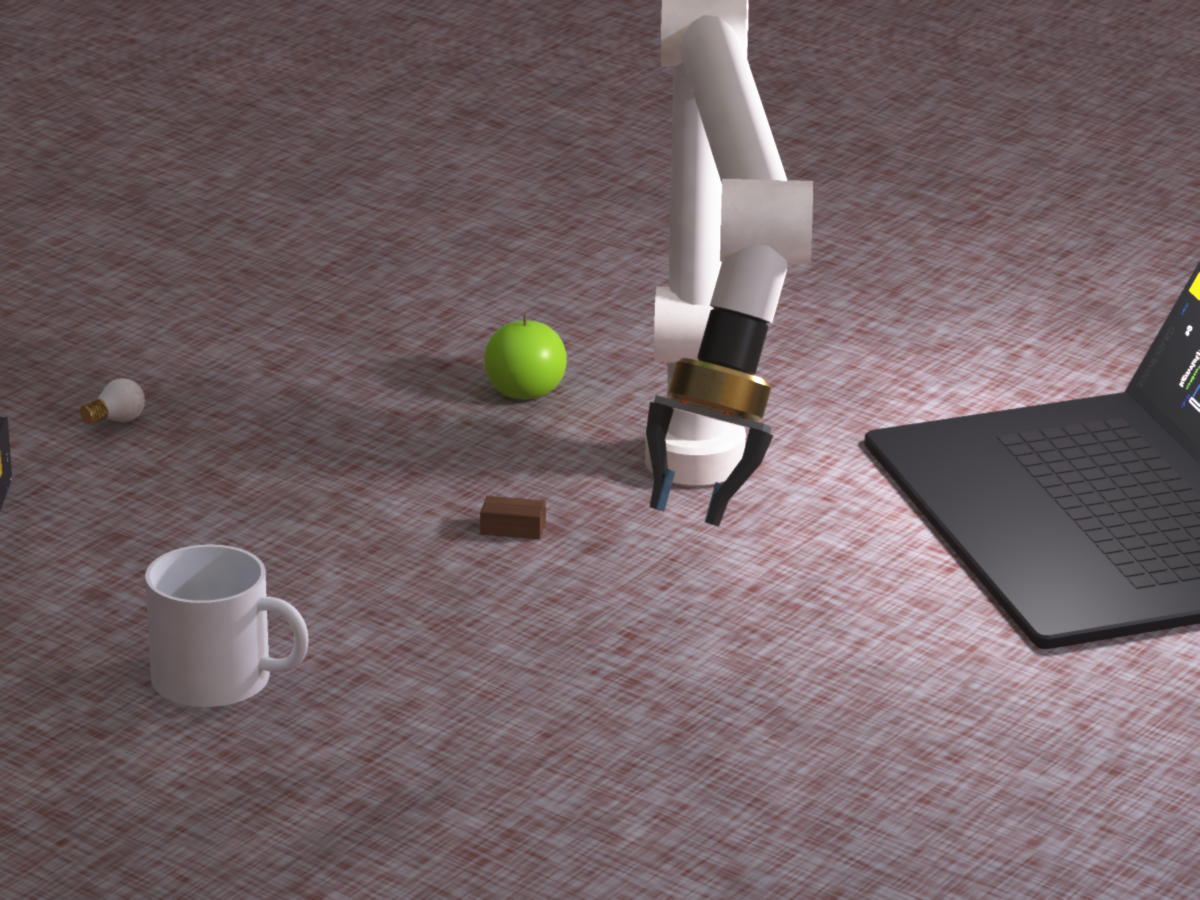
Query: depth from camera for the block seen at (513, 517)
Use a full sentence.
Result: From the viewpoint of this photo, the block seen at (513, 517) is 3.08 m away.
Query: Camera distance of the laptop seen at (1074, 496)? Use a full sentence.
Result: The distance between the lens and the laptop seen at (1074, 496) is 3.12 m.
Query: What's the distance to the spot at pixel (1073, 476) from the camera position? Use a full sentence.
Result: The spot at pixel (1073, 476) sits 3.15 m from the camera.
Query: Which of the spot at pixel (195, 215) and the mug seen at (213, 626) is at the front, depth-wise? Use a full sentence.
Result: When the spot at pixel (195, 215) and the mug seen at (213, 626) are compared by distance to the camera, the closer is the mug seen at (213, 626).
Query: If you stretched a string from the mug seen at (213, 626) straight to the spot at pixel (195, 215), how long would it be? Use a full sentence.
Result: distance from the mug seen at (213, 626) to the spot at pixel (195, 215) is roughly 0.88 m
Query: From this vantage point, how far off is the spot at pixel (1042, 590)? Use a full sentence.
Result: The depth of the spot at pixel (1042, 590) is 2.99 m.
